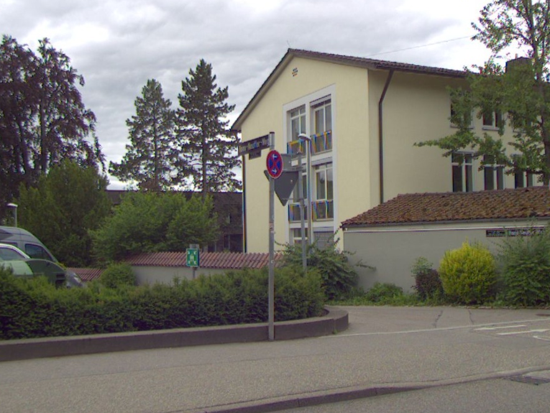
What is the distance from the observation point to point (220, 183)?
63.4m

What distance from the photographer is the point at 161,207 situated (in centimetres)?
2895

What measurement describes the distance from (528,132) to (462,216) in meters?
8.66

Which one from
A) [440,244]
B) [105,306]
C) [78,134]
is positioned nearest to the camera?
[105,306]

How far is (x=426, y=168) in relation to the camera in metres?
26.6

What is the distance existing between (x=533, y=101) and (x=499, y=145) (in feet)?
7.75

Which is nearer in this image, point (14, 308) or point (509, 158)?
point (14, 308)

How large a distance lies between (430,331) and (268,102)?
23.5 meters

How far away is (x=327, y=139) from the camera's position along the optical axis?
27.5 meters

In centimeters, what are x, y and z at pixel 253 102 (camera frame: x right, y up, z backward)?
(-125, 558, -3428)

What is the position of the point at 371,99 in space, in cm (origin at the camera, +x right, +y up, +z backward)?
(394, 417, -2535)

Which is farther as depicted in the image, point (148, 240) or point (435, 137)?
point (148, 240)

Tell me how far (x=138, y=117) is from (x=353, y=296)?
4383 centimetres

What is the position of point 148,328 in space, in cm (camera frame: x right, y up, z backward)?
(-173, -161, -827)

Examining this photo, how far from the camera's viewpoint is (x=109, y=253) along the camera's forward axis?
2849 centimetres

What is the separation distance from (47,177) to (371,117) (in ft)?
74.2

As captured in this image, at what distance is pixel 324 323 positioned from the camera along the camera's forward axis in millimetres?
10099

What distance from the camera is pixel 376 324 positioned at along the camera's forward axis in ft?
36.6

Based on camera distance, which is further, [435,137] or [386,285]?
[435,137]

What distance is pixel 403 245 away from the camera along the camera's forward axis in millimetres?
18614

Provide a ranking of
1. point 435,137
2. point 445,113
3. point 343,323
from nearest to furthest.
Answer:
point 343,323 < point 435,137 < point 445,113

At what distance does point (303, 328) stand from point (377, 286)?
28.8ft

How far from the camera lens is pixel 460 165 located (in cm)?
2758
